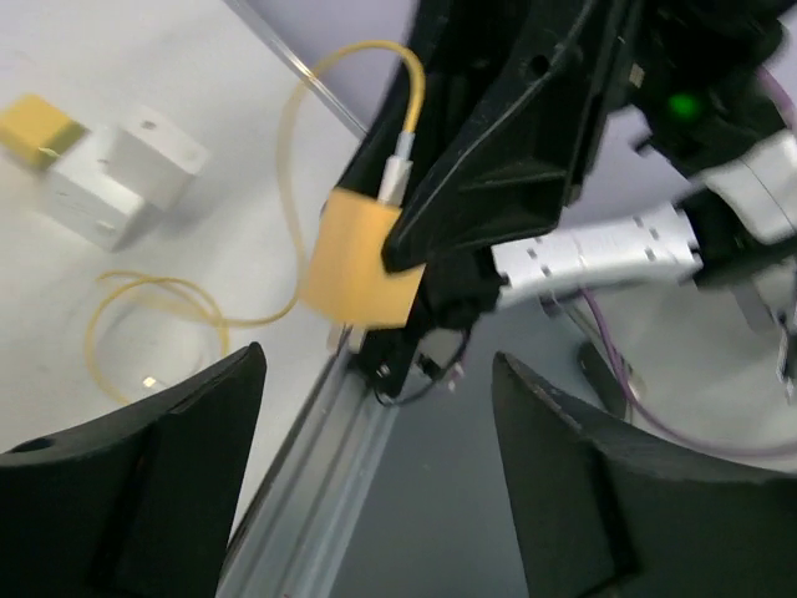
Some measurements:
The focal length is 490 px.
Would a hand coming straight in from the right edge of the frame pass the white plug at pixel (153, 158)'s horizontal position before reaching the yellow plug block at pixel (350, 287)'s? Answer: no
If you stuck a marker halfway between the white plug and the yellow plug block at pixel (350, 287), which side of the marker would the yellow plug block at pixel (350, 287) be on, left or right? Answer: right
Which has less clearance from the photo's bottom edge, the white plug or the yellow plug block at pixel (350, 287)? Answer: the yellow plug block
